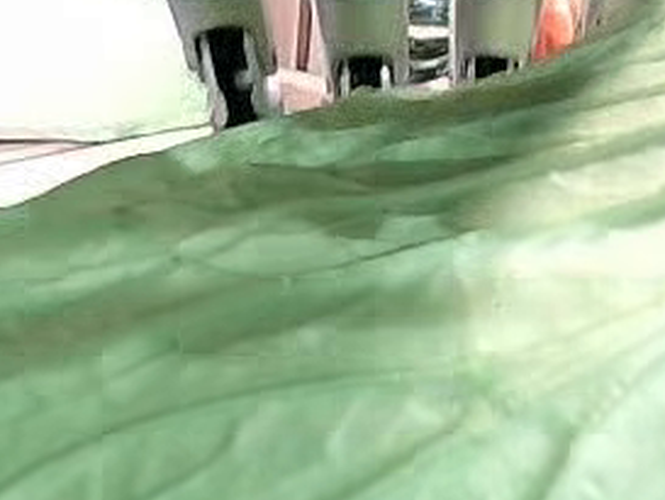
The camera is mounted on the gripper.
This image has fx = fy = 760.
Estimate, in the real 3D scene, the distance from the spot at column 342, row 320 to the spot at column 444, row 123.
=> about 0.034 meters
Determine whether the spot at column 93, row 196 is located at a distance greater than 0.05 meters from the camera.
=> yes
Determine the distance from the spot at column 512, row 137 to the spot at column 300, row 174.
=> about 0.030 meters
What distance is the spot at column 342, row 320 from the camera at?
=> about 0.092 meters
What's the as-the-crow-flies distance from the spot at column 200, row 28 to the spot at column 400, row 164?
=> about 0.044 meters
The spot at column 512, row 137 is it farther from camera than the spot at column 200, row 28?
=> no
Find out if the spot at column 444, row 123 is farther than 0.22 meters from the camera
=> no
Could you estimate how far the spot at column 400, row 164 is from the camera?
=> about 0.104 meters
